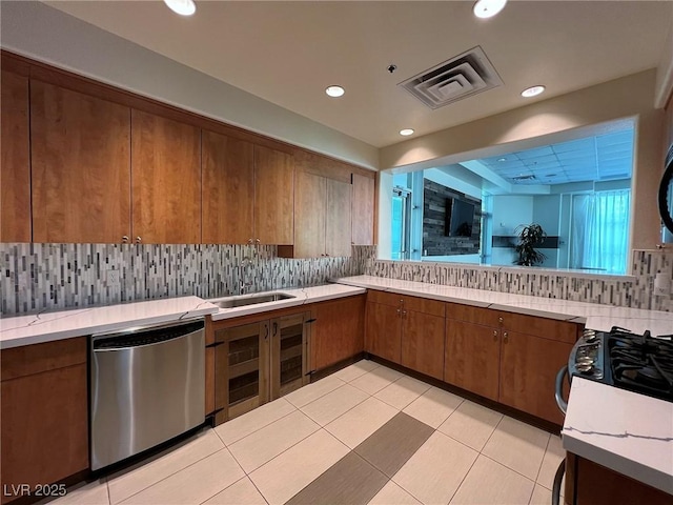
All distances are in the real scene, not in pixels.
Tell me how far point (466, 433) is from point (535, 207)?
6.83 m

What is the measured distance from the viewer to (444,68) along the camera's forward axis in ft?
6.81

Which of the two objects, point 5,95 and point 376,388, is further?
point 376,388

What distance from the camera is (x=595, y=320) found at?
1.88 metres

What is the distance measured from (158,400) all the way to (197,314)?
1.89 feet

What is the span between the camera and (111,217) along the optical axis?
188 cm

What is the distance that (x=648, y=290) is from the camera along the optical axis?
2104 millimetres

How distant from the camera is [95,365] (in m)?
1.63

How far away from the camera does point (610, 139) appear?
3.96 m

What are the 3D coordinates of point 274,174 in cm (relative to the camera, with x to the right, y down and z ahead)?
(-60, -76, 278)

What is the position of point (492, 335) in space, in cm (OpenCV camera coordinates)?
(131, 69, 239)

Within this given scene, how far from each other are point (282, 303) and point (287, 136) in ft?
5.34

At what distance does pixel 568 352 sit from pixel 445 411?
3.40 ft

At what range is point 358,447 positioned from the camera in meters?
1.97

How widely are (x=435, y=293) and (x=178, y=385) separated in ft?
7.50

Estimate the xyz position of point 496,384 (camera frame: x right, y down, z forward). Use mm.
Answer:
(1336, 1100, 2371)

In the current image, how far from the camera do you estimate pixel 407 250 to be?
500 centimetres

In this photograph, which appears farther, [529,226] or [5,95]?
[529,226]

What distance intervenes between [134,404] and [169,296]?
0.90m

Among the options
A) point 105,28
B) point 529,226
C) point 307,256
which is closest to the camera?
point 105,28

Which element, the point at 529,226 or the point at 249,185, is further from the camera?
the point at 529,226

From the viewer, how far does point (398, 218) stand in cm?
482

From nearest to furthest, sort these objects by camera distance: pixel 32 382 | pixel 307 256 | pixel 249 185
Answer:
pixel 32 382
pixel 249 185
pixel 307 256
